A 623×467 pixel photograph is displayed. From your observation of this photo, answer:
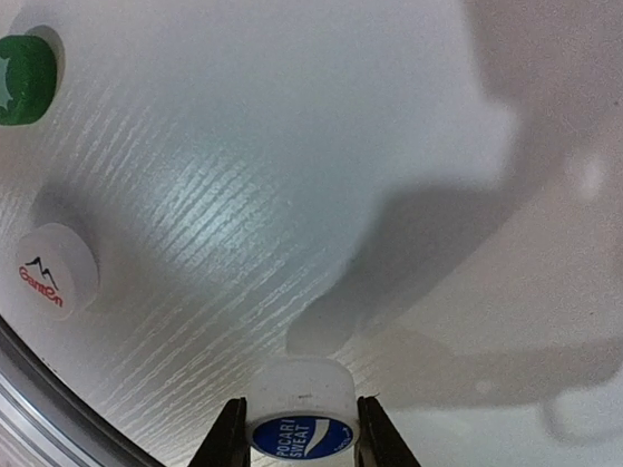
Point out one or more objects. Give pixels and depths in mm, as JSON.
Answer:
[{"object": "blue-topped cap", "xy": [302, 429], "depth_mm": 82}]

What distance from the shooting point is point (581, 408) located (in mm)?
115

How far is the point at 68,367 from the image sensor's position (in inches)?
5.16

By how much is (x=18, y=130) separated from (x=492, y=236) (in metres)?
0.16

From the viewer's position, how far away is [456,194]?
9.5 cm

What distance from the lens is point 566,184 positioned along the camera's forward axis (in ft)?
0.30

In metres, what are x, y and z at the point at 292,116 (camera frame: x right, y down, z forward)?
(-0.005, -0.030, 0.093)

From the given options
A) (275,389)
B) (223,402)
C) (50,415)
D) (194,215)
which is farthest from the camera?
(50,415)

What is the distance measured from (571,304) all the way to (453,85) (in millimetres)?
79

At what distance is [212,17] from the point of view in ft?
0.28

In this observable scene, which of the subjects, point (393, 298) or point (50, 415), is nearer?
point (393, 298)

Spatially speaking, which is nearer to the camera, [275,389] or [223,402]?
[275,389]

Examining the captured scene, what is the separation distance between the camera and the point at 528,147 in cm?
8.9

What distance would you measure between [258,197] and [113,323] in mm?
73

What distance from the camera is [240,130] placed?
9.5 centimetres

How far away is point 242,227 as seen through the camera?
10.4cm

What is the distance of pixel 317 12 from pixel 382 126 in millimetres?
34

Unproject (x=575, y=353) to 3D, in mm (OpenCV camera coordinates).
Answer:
(93, 43, 107)
